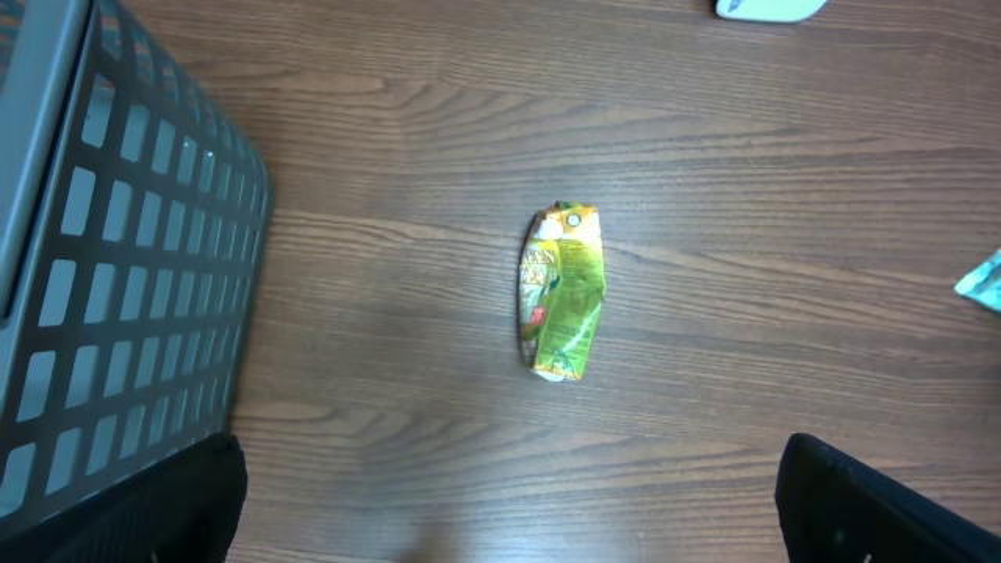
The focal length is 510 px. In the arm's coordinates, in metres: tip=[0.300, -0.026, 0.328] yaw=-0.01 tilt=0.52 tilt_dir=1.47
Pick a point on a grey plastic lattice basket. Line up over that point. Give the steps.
Grey plastic lattice basket: pixel (136, 193)
Where the gripper would land: (479, 347)
Offset right in the picture ≈ -0.160 m
Offset up in the picture ≈ 0.080 m
Picture right, in the arm's axes = (cos(yaw), sin(yaw)) = (cos(-0.01), sin(-0.01)) = (1.000, -0.010)
Picture up, in the arm's axes = (-sin(yaw), cos(yaw)) = (0.010, 1.000)
Move = offset right × picture right + offset up × picture up = -0.160 × (1.000, -0.010) + 0.080 × (0.010, 1.000) = (-0.159, 0.082) m
Target = tip + move = (0.300, -0.026) + (-0.159, 0.082) = (0.141, 0.056) m
Distance to move = √((-0.159)² + 0.082²) = 0.179 m
Lined up before moving (within 0.02 m)? 0.179 ≥ 0.02, so no
